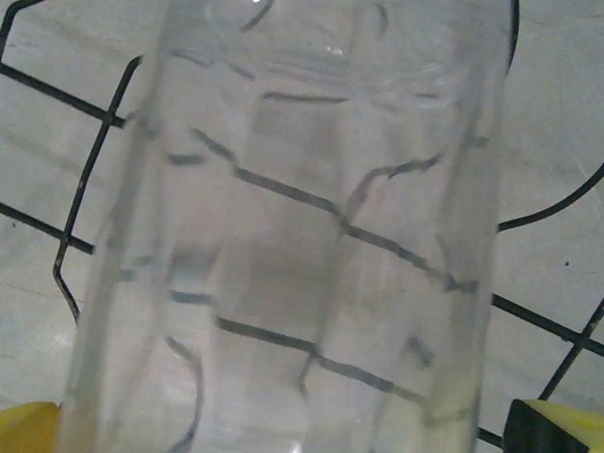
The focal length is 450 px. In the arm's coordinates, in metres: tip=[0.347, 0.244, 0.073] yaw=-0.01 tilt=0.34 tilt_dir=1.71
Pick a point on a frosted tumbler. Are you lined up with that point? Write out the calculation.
Frosted tumbler: pixel (276, 371)
Where the gripper would land: (293, 339)
Error right in the image ≈ -0.006 m
Error up in the image ≈ -0.012 m
Image right, in the arm's axes = (cos(yaw), sin(yaw)) = (cos(-0.01), sin(-0.01)) = (1.000, -0.010)
Image up, in the arm's axes = (-sin(yaw), cos(yaw)) = (0.010, 1.000)
Move = error right · image right + error up · image up = -0.006 · (1.000, -0.010) + (-0.012) · (0.010, 1.000) = (-0.006, -0.012) m
Target = tip + move = (0.347, 0.244) + (-0.006, -0.012) = (0.341, 0.232) m
Length of the move = √((-0.006)² + (-0.012)²) = 0.013 m
Lined up (within 0.02 m)? 0.013 < 0.02, so yes
